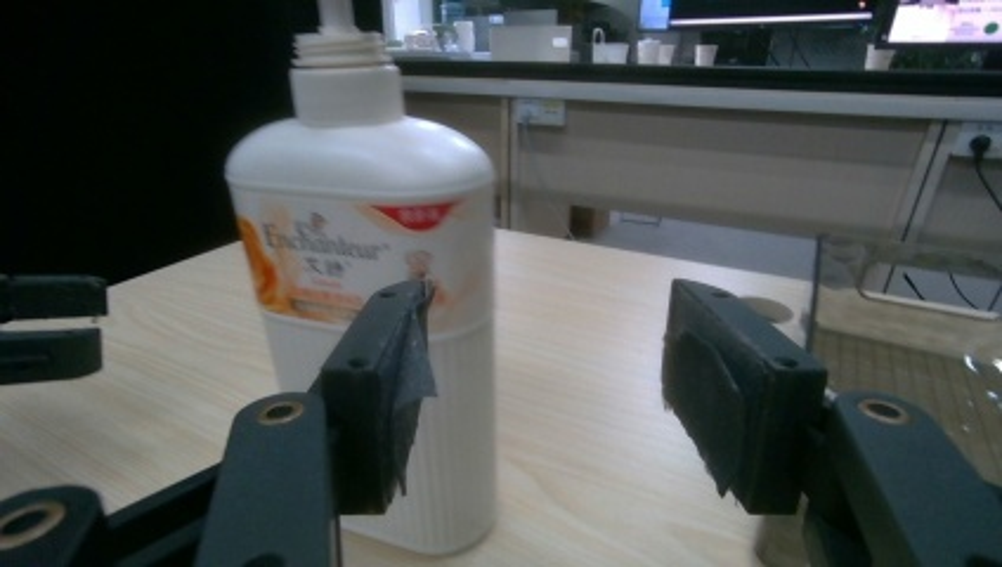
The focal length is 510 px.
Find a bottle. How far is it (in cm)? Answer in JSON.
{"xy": [358, 270], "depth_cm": 17.6}
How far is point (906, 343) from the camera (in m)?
0.367
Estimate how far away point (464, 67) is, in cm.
128.3
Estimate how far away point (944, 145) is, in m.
1.240
